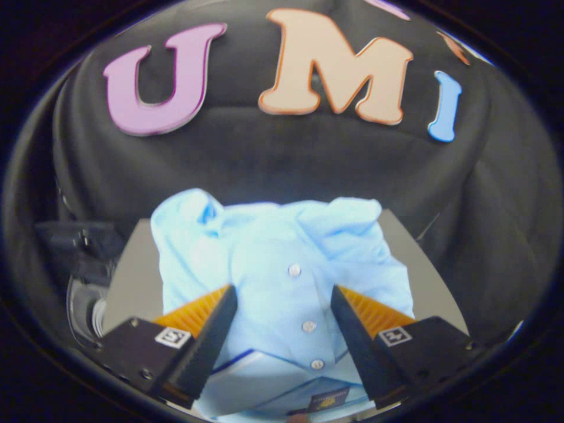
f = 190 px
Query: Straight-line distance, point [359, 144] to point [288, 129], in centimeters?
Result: approximately 18.6 centimeters
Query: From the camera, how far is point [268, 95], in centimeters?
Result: approximately 31.9 centimeters
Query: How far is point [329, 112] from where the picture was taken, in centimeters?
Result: approximately 36.1 centimeters
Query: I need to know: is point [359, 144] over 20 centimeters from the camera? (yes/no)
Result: yes
